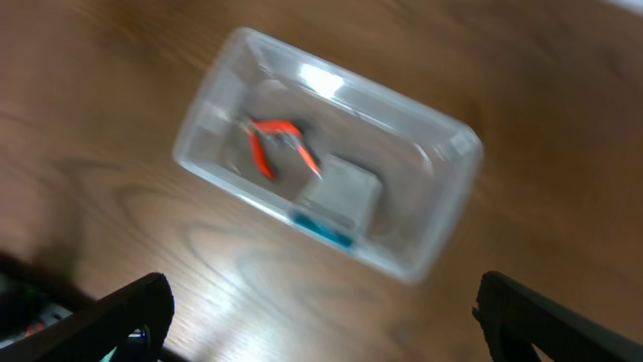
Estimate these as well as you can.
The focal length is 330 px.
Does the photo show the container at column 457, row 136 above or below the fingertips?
above
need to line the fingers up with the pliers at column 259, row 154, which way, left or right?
left
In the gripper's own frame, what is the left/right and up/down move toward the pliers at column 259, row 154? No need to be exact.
9 cm left, 9 cm down
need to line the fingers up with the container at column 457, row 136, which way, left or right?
right
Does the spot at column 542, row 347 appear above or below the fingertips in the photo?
below
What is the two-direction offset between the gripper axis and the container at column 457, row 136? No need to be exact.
16 cm right, 4 cm down
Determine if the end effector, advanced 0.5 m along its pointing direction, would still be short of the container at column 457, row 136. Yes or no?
no
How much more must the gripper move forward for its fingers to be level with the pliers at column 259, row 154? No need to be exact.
37 cm
